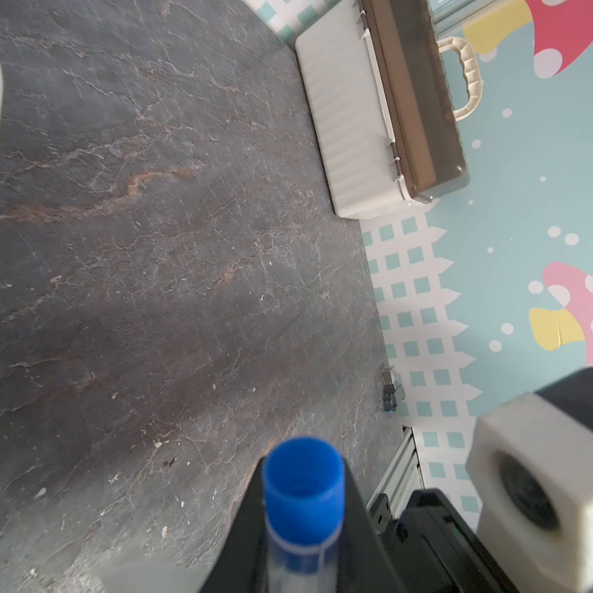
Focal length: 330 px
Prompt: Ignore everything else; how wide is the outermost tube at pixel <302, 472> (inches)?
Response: 0.6 in.

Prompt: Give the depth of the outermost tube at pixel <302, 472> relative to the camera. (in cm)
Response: 6.6 cm.

